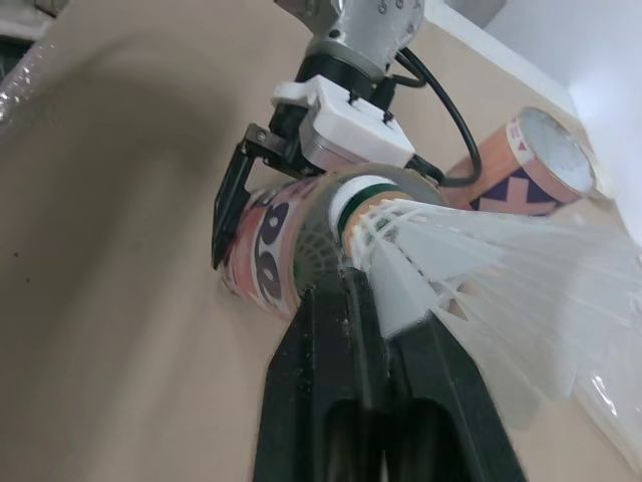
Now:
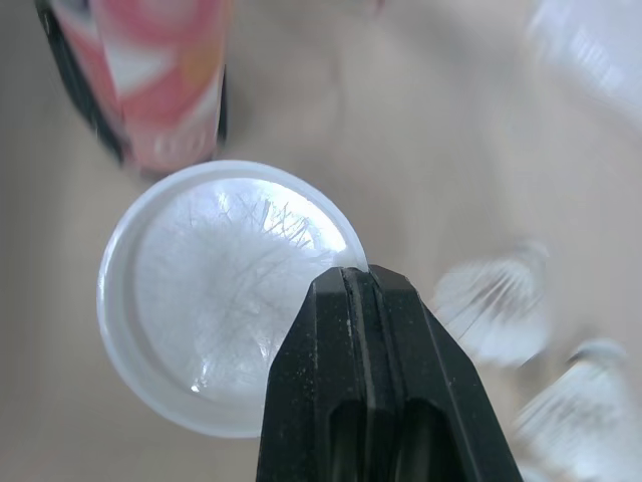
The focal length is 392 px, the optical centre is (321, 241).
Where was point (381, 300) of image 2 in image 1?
on the gripper
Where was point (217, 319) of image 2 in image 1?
out of view
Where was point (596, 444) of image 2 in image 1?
out of view
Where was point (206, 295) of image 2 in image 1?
out of view
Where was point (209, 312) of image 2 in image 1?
out of view
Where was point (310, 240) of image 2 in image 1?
out of view
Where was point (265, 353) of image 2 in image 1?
out of view
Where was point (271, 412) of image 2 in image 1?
on the gripper
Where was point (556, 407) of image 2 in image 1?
out of view
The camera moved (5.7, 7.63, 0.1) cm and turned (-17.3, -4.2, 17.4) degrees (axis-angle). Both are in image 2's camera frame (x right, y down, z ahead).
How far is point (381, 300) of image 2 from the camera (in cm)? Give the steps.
Same point in image 1: it moves with the camera, so can't triangulate
Depth: about 7.2 cm
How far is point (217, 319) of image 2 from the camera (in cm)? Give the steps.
Same point in image 1: out of view, so can't triangulate
Depth: about 10.4 cm
